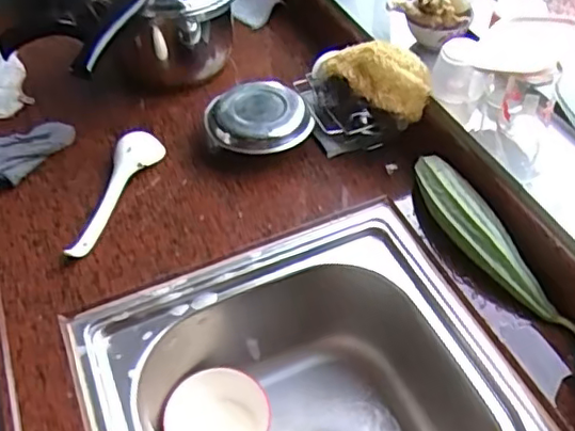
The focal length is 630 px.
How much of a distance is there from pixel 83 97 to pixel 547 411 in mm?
859

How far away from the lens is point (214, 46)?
3.765 ft

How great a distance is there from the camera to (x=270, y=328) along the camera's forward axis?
84.7 cm

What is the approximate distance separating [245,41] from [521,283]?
63.5 cm

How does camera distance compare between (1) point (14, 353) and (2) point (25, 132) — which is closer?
(1) point (14, 353)

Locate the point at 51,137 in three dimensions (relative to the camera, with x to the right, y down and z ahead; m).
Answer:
(-0.332, -0.111, 0.895)

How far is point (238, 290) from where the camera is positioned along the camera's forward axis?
780 millimetres

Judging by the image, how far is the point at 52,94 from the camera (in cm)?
110.1

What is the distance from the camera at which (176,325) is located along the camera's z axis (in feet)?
2.505

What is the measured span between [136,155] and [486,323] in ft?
1.637

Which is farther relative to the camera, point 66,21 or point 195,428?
point 66,21

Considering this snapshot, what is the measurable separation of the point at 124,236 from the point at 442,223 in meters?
0.408

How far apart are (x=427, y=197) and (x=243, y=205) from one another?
242 mm

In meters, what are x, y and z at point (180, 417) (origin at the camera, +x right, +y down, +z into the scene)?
(-0.134, 0.254, 0.802)

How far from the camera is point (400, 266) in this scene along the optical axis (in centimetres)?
78.1

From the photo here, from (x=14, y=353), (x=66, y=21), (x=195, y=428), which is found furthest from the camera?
(x=66, y=21)

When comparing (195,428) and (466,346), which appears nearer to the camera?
(466,346)

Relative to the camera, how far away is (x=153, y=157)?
877mm

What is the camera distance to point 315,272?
0.800 m

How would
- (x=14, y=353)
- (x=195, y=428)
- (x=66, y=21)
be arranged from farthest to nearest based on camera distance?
(x=66, y=21)
(x=195, y=428)
(x=14, y=353)

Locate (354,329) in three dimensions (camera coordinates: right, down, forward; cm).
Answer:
(9.5, 16.0, 89.0)

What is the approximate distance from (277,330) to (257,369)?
0.065m

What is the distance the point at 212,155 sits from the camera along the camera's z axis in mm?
906
